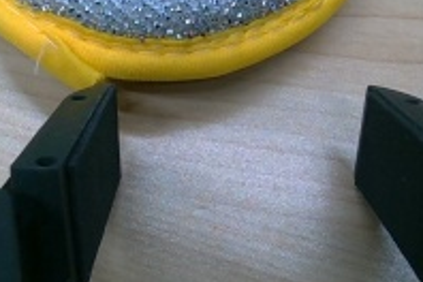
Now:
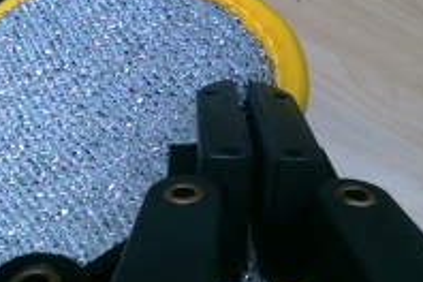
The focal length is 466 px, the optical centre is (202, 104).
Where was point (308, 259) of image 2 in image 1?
on the gripper
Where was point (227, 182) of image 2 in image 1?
on the gripper
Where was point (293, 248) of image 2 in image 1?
on the gripper
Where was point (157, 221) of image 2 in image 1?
on the gripper
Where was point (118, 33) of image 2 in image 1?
out of view
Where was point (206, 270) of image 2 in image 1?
on the gripper
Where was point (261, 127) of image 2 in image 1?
on the gripper
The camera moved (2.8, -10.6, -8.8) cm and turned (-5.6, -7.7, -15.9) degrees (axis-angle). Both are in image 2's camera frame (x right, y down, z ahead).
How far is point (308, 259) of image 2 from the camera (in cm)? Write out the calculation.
In image 1: it moves with the camera, so can't triangulate
Depth ≈ 8.0 cm
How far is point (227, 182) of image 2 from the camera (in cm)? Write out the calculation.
In image 1: it moves with the camera, so can't triangulate
Depth ≈ 7.9 cm
